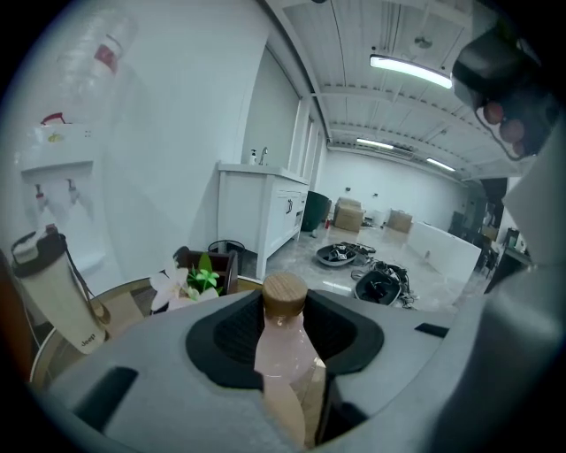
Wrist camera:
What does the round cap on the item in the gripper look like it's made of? Wood, or something wood-look
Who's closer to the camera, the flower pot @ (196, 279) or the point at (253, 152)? The flower pot @ (196, 279)
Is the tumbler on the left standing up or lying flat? It's standing upright, though it looks tilted because of the lens.
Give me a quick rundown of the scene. Wrist-cam view of a bright, white-walled workshop-like room with strip lights on the ceiling. Up close there's a gripper around a small bottle, with a tumbler, flowers and a water dispenser off to the left. Further back are a white cabinet, cardboard boxes and dark containers with cables on the floor.
